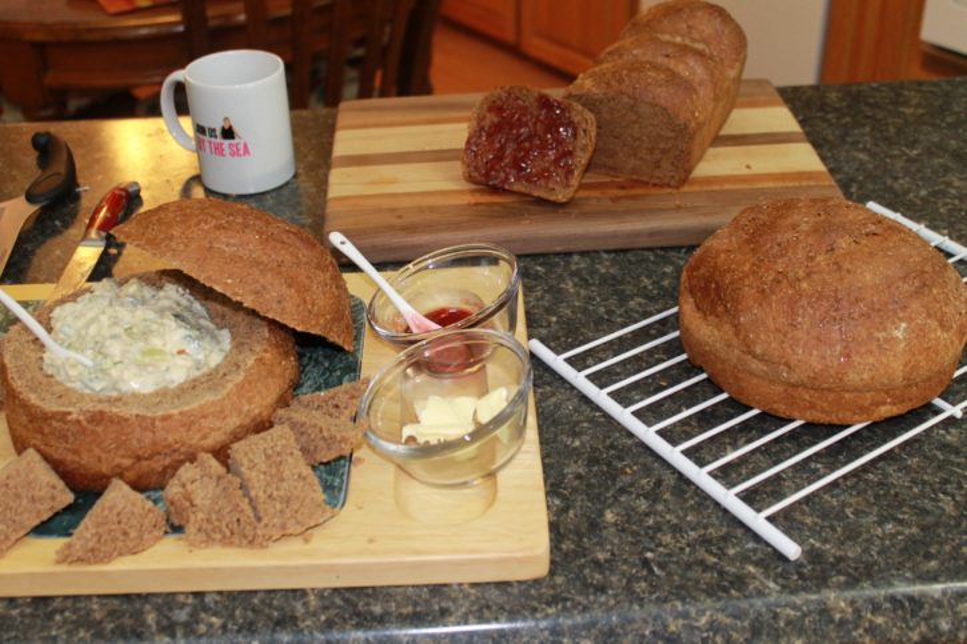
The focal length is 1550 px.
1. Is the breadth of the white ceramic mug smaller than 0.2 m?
yes
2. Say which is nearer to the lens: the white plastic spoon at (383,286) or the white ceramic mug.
the white plastic spoon
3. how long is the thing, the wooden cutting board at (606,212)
0.382 m
